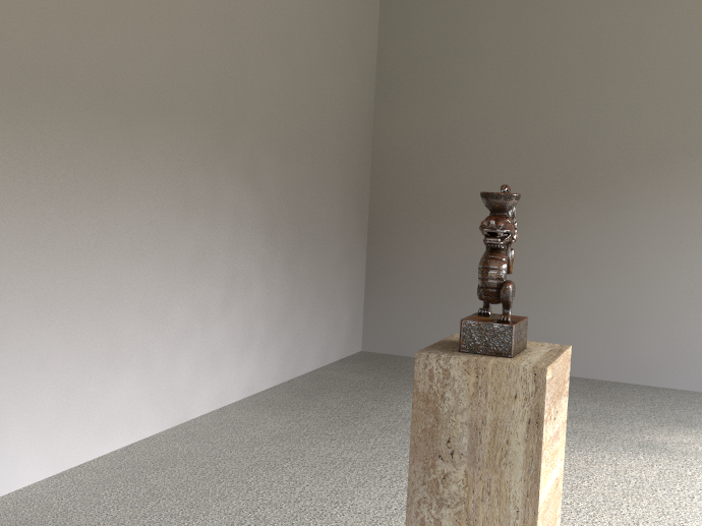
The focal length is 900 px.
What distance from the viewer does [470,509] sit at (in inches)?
76.5

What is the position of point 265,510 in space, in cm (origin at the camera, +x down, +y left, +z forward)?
(79, 27, 293)

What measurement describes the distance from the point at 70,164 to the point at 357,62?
2630 mm

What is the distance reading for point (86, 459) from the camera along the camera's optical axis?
3.34m

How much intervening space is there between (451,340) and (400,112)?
3661mm

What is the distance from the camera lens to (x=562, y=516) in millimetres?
2991

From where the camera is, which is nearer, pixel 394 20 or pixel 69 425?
pixel 69 425

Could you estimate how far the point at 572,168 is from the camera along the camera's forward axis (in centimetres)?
525

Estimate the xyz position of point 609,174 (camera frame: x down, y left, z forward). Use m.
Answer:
(-0.51, -1.50, 5.17)

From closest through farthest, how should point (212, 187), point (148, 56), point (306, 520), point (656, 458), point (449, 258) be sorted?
point (306, 520) → point (148, 56) → point (656, 458) → point (212, 187) → point (449, 258)

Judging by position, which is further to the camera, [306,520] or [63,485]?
[63,485]

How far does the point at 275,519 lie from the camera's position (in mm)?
2858

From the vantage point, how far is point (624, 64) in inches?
201

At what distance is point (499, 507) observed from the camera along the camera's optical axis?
6.30ft

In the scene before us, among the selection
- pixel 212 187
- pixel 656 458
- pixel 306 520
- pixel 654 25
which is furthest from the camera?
pixel 654 25

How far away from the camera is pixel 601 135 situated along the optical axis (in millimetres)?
5178

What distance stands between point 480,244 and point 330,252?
0.95 metres

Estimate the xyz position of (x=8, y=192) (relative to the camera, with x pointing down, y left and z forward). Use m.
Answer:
(-0.22, 1.07, 2.86)

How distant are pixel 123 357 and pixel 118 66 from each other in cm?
110

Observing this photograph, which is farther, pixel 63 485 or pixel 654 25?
pixel 654 25

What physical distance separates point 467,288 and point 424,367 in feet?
11.9

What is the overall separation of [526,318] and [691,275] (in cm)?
333

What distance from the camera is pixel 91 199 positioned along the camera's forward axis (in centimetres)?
323
